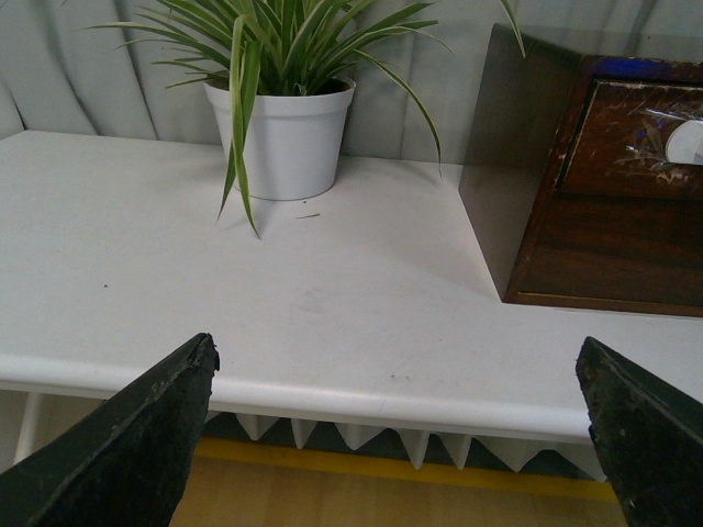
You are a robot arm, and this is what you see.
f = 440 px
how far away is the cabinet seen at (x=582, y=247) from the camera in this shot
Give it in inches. 14.4 inches
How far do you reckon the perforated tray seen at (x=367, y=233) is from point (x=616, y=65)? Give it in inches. There isn't a perforated tray in this view.
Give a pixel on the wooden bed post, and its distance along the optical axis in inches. I can't spot any wooden bed post.
